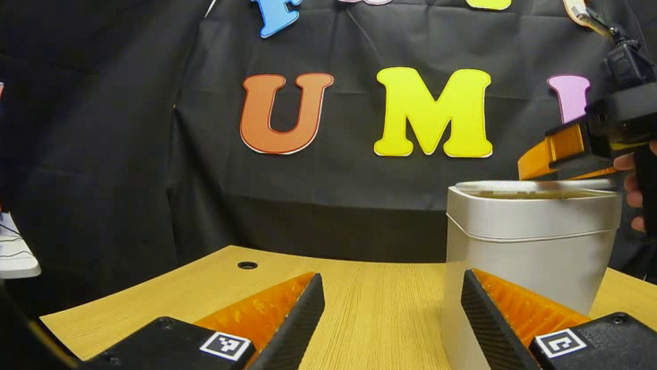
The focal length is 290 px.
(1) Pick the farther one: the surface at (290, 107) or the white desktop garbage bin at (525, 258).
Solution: The surface at (290, 107)
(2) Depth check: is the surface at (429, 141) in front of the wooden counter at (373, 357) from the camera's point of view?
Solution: No
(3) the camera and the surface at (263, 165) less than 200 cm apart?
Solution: Yes
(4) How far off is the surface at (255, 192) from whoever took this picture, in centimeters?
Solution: 83.3 cm
